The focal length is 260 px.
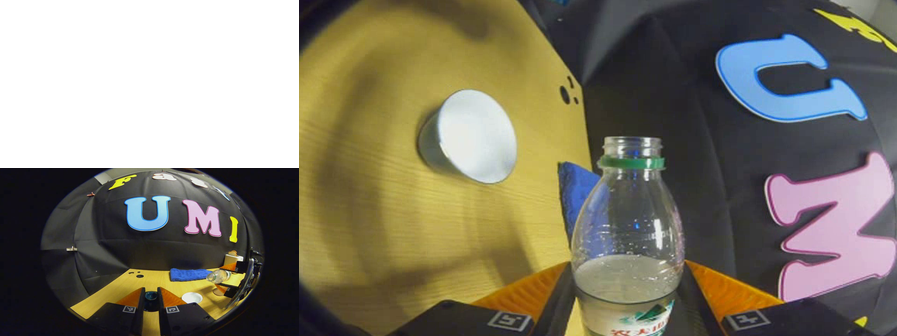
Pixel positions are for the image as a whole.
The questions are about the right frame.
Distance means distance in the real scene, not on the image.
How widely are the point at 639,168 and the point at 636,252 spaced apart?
0.04m

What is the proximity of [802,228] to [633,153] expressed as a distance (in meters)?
0.51

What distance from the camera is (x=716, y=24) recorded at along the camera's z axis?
1.813 feet

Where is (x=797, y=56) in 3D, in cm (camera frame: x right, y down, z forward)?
(53.8, -37.9, 48.6)

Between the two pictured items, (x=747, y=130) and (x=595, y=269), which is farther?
(x=747, y=130)

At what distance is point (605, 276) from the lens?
109 millimetres

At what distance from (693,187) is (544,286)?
497 mm

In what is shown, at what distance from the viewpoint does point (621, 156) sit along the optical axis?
118 mm

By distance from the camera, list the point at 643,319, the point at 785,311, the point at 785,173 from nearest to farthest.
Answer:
the point at 785,311
the point at 643,319
the point at 785,173

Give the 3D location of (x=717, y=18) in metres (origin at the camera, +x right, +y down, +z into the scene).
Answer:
(0.316, -0.489, 0.547)

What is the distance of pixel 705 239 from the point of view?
1.676 feet

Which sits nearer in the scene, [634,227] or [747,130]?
[634,227]

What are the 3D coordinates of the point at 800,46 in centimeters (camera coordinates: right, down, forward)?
(55.7, -42.1, 48.1)

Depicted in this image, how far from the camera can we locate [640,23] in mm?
615

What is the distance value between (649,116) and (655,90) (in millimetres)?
81

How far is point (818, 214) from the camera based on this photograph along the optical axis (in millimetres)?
383

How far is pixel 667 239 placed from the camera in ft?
0.37

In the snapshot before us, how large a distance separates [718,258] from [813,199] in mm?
264

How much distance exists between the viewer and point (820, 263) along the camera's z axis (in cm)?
34.3

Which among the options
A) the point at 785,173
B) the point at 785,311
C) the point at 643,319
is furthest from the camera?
the point at 785,173

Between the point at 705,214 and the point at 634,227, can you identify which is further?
the point at 705,214

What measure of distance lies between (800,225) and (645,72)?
0.56 m

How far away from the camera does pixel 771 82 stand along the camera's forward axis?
517mm
